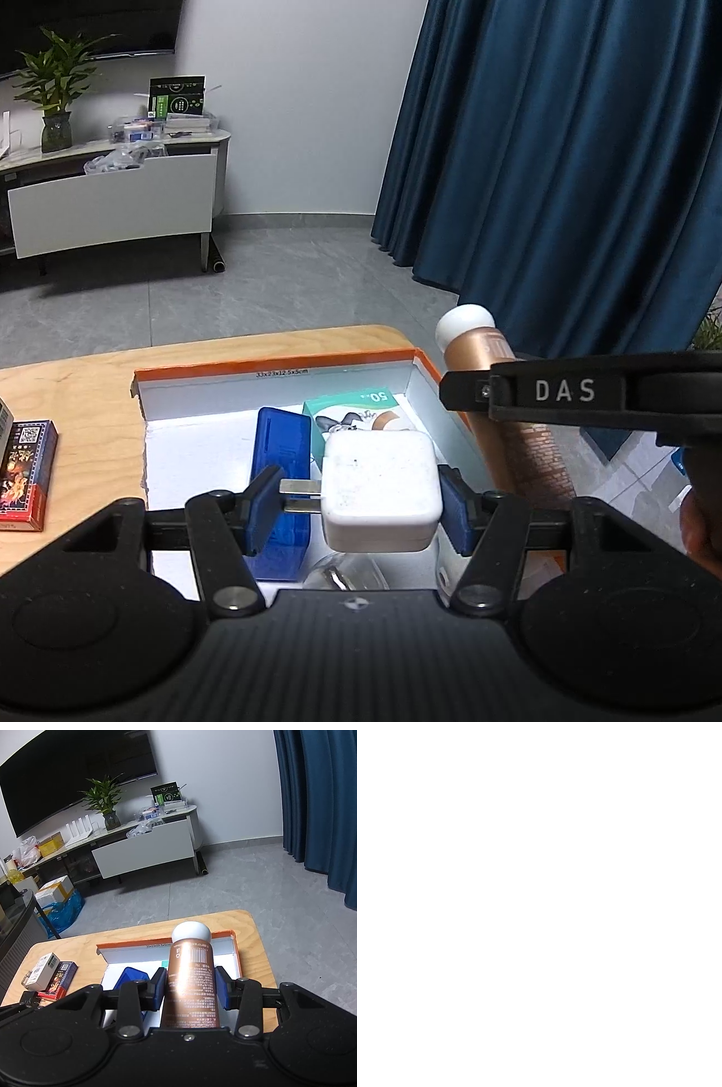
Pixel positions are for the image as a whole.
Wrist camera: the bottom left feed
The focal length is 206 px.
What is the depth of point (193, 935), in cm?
14.8
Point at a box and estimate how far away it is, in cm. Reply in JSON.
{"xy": [226, 934], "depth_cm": 29.6}
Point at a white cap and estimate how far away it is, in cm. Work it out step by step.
Position in the image: (191, 931)
Endpoints: (172, 932), (210, 931)
Apparent size = √((210 − 172)² + (932 − 931)²) = 38 px
Real size ≈ 2.9 cm
Depth = focal length × real size / apparent size = 206 × 2.9 / 38 = 15.7 cm
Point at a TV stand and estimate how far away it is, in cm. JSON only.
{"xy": [143, 851], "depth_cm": 114.3}
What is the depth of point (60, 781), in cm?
108.6
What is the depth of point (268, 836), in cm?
154.1
